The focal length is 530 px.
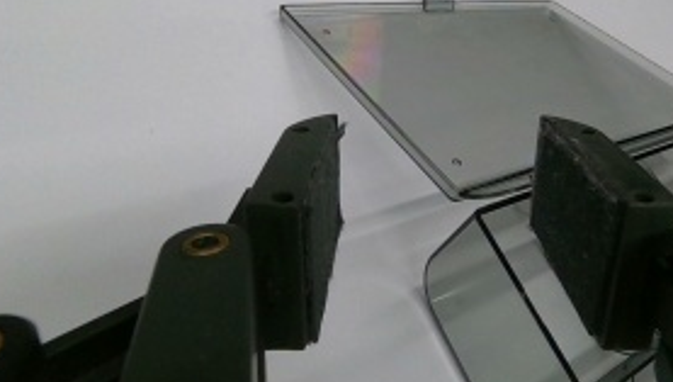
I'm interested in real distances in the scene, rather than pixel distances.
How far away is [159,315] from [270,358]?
99 millimetres

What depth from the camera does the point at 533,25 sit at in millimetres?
285

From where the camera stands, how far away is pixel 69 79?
18.0cm

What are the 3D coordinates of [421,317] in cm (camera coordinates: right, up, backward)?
(2.9, -4.2, -17.5)

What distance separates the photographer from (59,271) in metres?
0.15

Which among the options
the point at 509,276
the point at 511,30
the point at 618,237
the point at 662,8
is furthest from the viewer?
the point at 662,8

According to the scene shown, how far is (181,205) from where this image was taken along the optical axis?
0.17 m

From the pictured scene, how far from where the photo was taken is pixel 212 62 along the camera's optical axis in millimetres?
202

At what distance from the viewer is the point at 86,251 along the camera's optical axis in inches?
6.08

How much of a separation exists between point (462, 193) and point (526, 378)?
0.176ft

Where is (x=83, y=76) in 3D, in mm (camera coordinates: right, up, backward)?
(-82, 38, -182)

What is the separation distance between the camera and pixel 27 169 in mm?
161

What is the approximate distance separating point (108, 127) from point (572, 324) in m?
0.17

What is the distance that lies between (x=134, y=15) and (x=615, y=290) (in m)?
0.19

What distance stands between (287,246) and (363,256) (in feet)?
0.34

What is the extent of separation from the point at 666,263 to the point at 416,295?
116 millimetres

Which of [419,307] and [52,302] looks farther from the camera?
[419,307]

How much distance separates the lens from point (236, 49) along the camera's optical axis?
0.687ft

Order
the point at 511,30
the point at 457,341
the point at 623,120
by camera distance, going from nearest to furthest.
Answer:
the point at 457,341, the point at 623,120, the point at 511,30

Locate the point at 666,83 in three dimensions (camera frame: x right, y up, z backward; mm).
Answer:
(170, 55, -249)

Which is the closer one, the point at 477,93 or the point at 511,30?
the point at 477,93

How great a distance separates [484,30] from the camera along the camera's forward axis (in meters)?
0.26

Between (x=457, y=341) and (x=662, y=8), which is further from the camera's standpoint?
(x=662, y=8)
